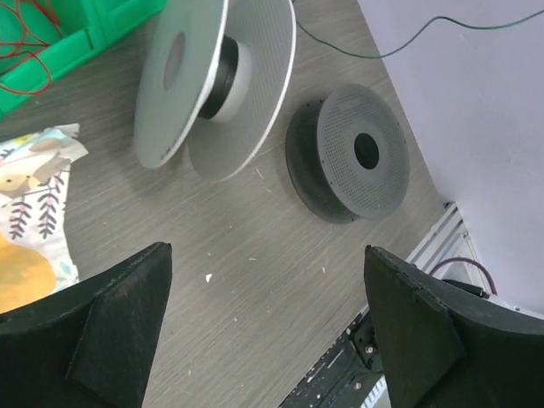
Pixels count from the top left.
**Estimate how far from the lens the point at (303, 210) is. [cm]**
55.2

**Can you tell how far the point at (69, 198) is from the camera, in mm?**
373

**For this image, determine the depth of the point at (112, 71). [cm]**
41.4

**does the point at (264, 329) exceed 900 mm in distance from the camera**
no

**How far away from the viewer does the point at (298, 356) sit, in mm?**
513

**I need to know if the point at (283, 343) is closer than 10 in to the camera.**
no

